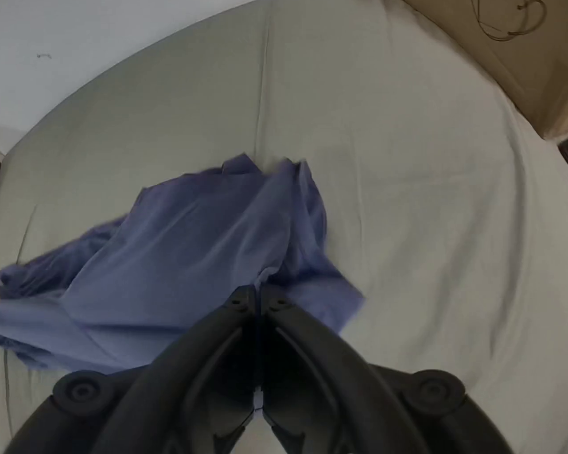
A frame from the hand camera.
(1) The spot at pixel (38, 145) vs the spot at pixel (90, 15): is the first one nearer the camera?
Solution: no
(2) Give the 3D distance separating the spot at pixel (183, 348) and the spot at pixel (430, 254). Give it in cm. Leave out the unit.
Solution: 20.2
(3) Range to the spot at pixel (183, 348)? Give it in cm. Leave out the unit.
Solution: 6.4
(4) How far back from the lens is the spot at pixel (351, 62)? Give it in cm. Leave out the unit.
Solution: 28.5
